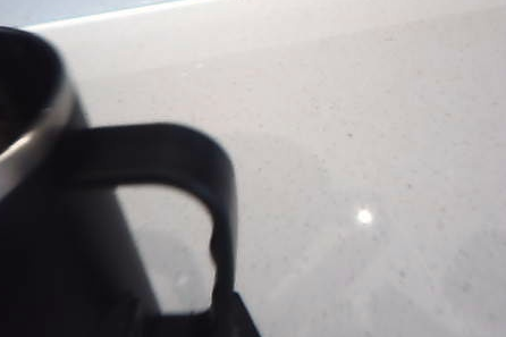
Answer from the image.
Please report the distance between the fingertips and the mug.

Approximately 3.5 cm.

